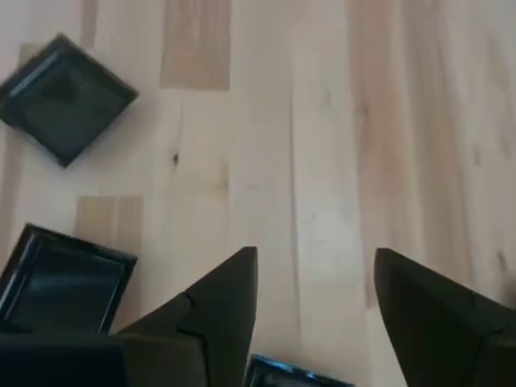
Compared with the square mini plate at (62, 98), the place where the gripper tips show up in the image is lower.
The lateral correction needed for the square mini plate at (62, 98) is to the left.
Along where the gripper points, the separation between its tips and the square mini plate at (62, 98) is 13 cm.
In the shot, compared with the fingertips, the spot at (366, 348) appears lower.
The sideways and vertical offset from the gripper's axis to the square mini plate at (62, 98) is 14 cm to the left and 4 cm up.
